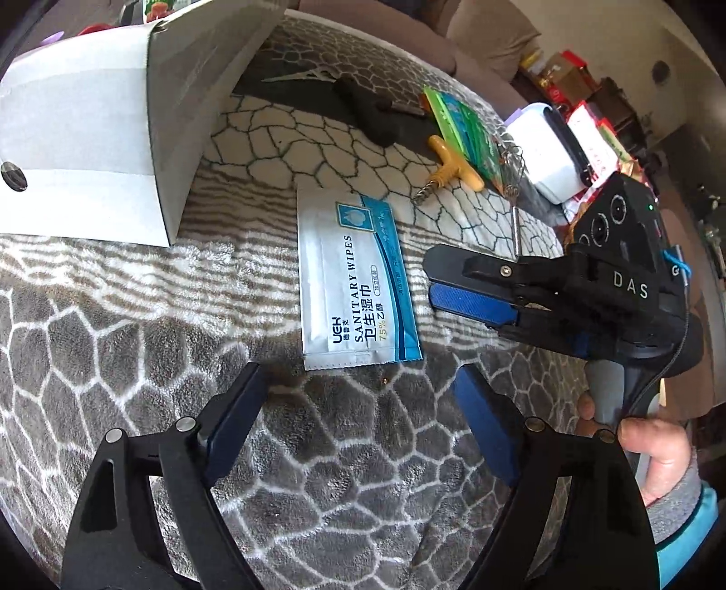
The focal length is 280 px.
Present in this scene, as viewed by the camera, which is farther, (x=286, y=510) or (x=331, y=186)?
(x=331, y=186)

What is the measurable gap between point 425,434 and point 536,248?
28.1cm

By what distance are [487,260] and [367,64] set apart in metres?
0.355

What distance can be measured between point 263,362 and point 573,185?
55.3 centimetres

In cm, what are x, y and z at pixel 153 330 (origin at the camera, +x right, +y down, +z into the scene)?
(-9.0, 1.7, 9.7)

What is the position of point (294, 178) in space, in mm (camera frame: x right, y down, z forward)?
(-42, -71, 162)

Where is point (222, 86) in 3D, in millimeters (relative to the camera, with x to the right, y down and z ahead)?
(-78, -115, 111)

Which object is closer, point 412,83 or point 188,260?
point 188,260

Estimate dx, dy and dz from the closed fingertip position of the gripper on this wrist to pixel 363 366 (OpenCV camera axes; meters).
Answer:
(0.001, 0.003, 0.008)

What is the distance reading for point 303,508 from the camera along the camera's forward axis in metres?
0.097

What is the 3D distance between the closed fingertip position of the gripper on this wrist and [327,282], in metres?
0.047

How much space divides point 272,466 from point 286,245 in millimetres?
109

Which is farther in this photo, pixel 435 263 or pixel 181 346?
pixel 435 263

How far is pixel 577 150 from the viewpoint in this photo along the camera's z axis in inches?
12.62

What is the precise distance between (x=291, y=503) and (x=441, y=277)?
12.5cm

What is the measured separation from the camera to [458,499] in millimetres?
133

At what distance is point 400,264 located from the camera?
17.5 centimetres

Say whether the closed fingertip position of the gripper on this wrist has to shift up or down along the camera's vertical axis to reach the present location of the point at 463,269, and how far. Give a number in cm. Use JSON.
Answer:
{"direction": "up", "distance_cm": 4.5}

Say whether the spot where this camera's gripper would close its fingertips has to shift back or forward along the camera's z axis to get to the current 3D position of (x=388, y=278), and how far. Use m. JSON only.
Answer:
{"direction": "forward", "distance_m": 0.036}

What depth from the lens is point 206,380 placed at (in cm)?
10.2

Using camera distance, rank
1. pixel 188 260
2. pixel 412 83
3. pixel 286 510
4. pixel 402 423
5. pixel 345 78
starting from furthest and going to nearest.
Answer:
pixel 412 83 > pixel 345 78 > pixel 402 423 > pixel 188 260 > pixel 286 510

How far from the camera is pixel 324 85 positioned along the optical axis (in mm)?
221

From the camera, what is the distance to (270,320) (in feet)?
0.412

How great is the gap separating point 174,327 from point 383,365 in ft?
0.345

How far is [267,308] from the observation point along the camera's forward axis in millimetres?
127

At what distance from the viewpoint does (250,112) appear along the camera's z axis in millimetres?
165

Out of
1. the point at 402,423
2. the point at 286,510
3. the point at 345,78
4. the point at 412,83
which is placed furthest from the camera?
the point at 412,83
